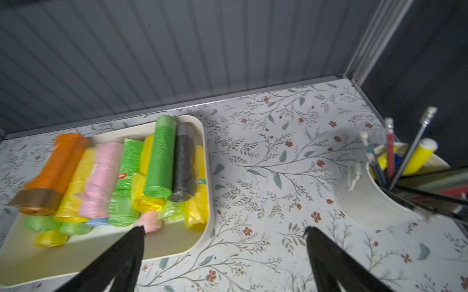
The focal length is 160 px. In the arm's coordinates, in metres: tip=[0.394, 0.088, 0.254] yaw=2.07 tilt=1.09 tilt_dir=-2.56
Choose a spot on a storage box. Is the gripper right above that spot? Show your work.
Storage box: at (173, 236)
Spot straight below the gripper: (246, 259)
Offset right in the image ≈ -0.130 m
Offset up in the image ≈ 0.030 m
Image right, in the arm's axes = (cos(yaw), sin(yaw)) = (cos(2.07), sin(2.07)) = (-0.479, 0.878)
Image up, in the arm's axes = (-sin(yaw), cos(yaw)) = (-0.878, -0.479)
Move = offset right × image right + offset up × image up = -0.130 × (-0.479, 0.878) + 0.030 × (-0.878, -0.479) = (0.036, -0.129) m
Goal = tip + move = (0.394, 0.088) + (0.036, -0.129) = (0.430, -0.041) m
Length of the move = √(0.036² + (-0.129)²) = 0.134 m
Lined up (within 0.02 m)? 0.134 ≥ 0.02, so no
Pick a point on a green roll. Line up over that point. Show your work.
Green roll: at (158, 187)
Spot straight below the gripper: (246, 259)
Offset right in the image ≈ -0.123 m
Offset up in the image ≈ 0.080 m
Image right, in the arm's axes = (cos(yaw), sin(yaw)) = (cos(2.07), sin(2.07)) = (-0.479, 0.878)
Image up, in the arm's axes = (-sin(yaw), cos(yaw)) = (-0.878, -0.479)
Move = offset right × image right + offset up × image up = -0.123 × (-0.479, 0.878) + 0.080 × (-0.878, -0.479) = (-0.011, -0.146) m
Goal = tip + move = (0.394, 0.088) + (-0.011, -0.146) = (0.383, -0.058) m
Length of the move = √((-0.011)² + (-0.146)²) = 0.146 m
Lined up already (within 0.02 m)? 0.146 ≥ 0.02, so no
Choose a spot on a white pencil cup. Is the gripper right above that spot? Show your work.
White pencil cup: at (368, 207)
Spot straight below the gripper: (246, 259)
Offset right in the image ≈ 0.185 m
Offset up in the image ≈ 0.057 m
Image right, in the arm's axes = (cos(yaw), sin(yaw)) = (cos(2.07), sin(2.07)) = (-0.479, 0.878)
Image up, in the arm's axes = (-sin(yaw), cos(yaw)) = (-0.878, -0.479)
Move = offset right × image right + offset up × image up = 0.185 × (-0.479, 0.878) + 0.057 × (-0.878, -0.479) = (-0.139, 0.135) m
Goal = tip + move = (0.394, 0.088) + (-0.139, 0.135) = (0.255, 0.223) m
Length of the move = √((-0.139)² + 0.135²) = 0.194 m
Lined up (within 0.02 m)? 0.194 ≥ 0.02, so no
